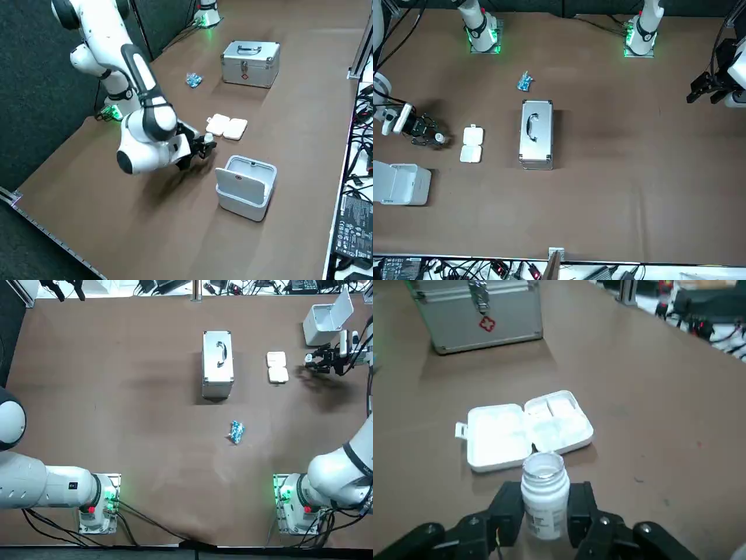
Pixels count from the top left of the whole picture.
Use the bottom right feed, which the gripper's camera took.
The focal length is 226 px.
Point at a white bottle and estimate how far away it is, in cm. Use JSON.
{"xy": [543, 485], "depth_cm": 12.4}
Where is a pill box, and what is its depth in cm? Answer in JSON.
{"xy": [526, 427], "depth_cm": 30.4}
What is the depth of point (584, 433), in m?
0.281
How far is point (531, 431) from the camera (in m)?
0.297
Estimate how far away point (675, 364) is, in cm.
43.8
